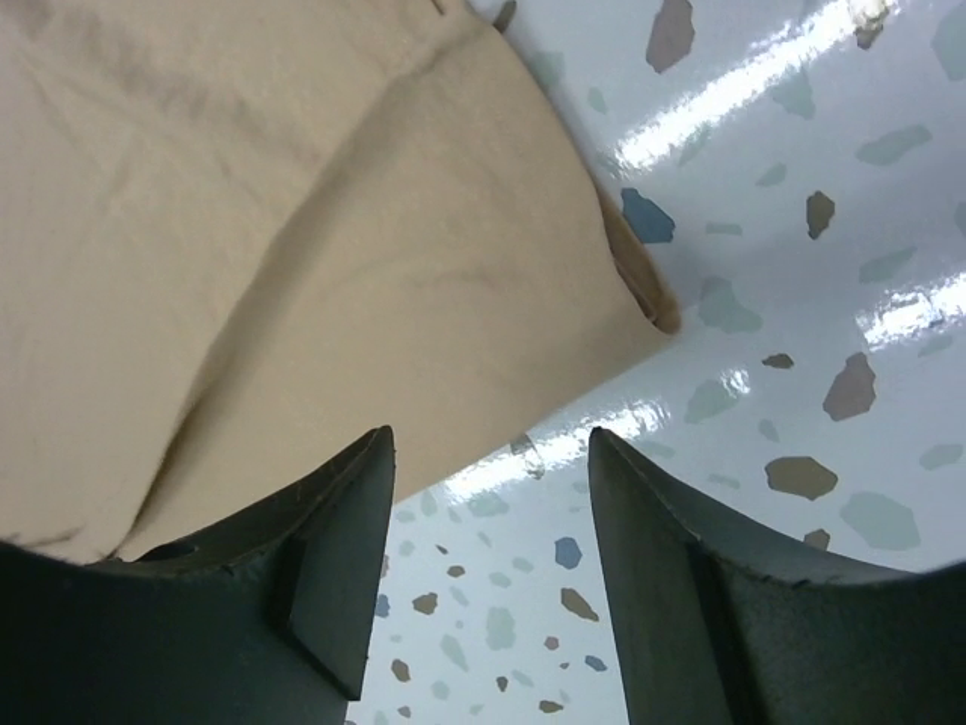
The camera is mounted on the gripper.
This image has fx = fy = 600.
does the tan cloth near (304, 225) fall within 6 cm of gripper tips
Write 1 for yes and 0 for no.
0
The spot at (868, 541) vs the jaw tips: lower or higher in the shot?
lower
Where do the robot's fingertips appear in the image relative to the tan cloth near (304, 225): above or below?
below
